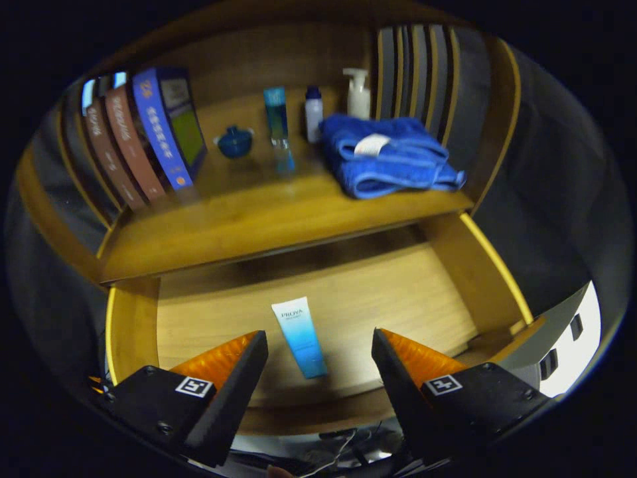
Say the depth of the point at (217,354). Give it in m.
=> about 0.097 m
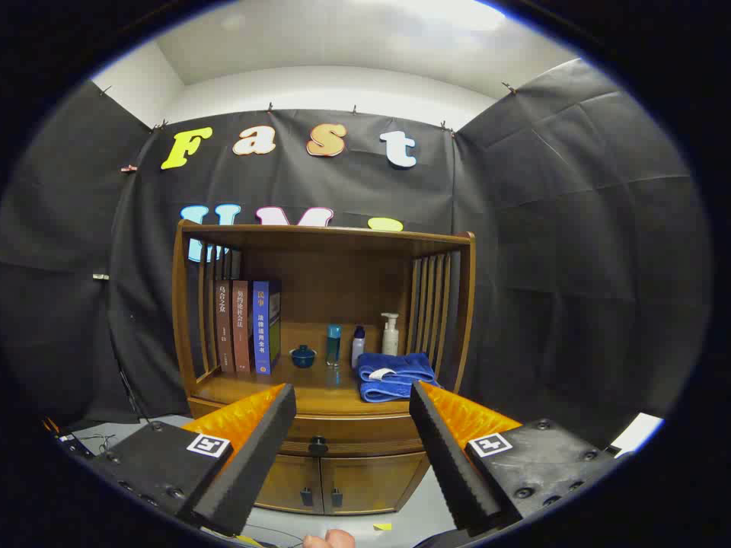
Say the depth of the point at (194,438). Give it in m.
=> about 0.054 m
